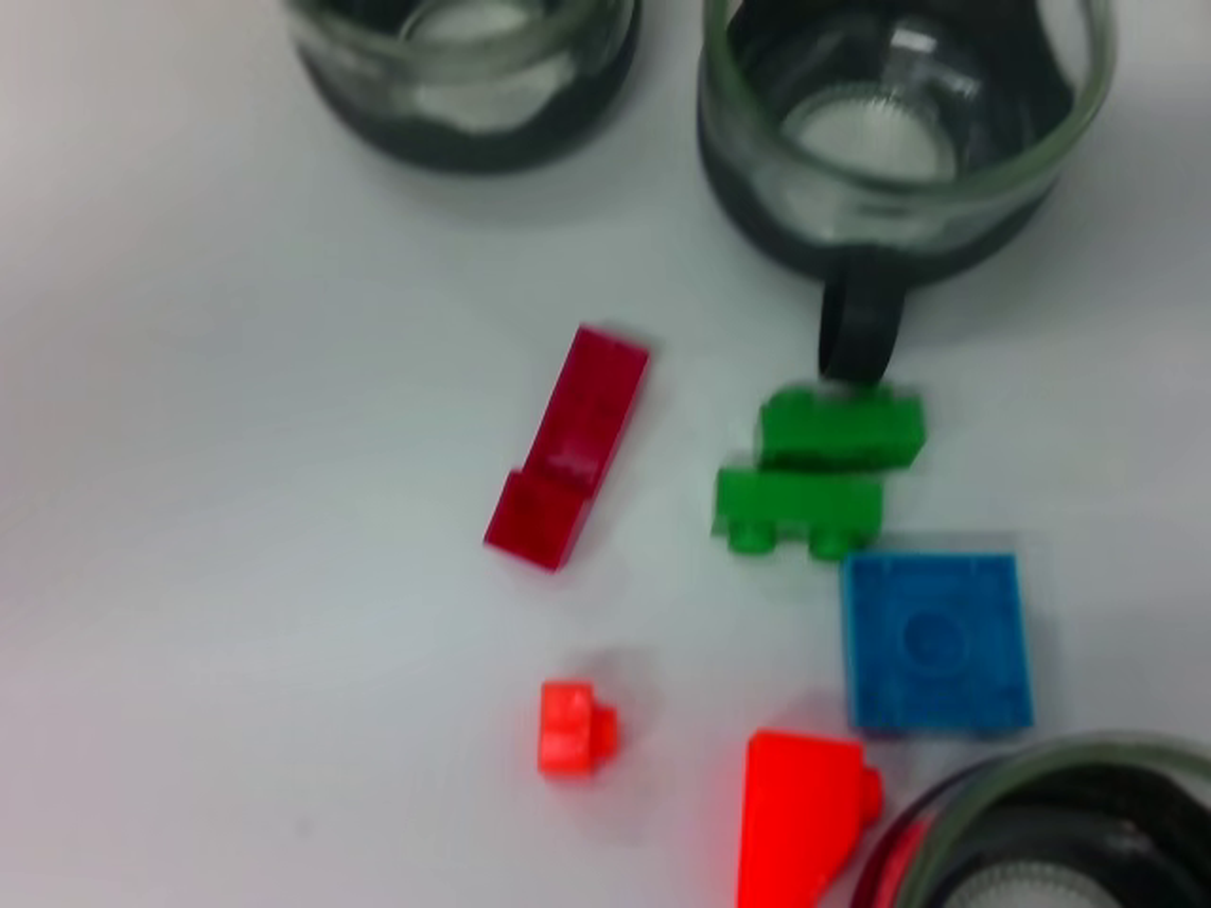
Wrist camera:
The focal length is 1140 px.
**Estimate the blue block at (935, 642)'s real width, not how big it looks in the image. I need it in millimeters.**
34 mm

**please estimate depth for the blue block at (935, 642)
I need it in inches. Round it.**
9 in

